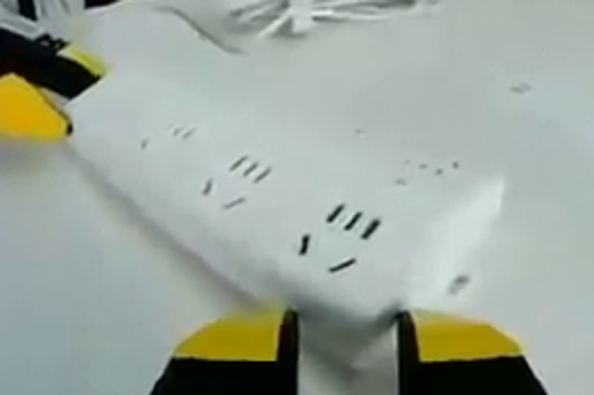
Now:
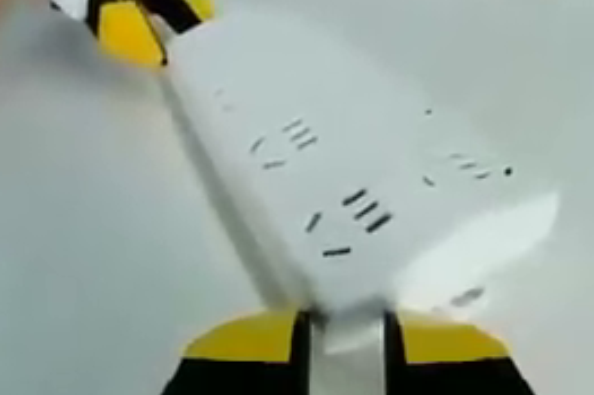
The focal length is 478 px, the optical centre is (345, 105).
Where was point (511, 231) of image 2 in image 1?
moved
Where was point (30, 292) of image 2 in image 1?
out of view
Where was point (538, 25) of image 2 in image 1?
[421, 152]
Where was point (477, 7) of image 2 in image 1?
[331, 123]
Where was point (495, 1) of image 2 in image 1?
[367, 107]
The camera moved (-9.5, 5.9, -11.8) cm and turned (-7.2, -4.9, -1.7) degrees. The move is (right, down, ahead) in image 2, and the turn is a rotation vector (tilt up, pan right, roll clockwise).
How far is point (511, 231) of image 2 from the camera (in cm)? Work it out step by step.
In image 1: it moved, so can't triangulate
Depth by eye ≈ 13.9 cm
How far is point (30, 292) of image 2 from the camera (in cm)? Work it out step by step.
In image 1: out of view, so can't triangulate
Depth by eye ≈ 13.3 cm
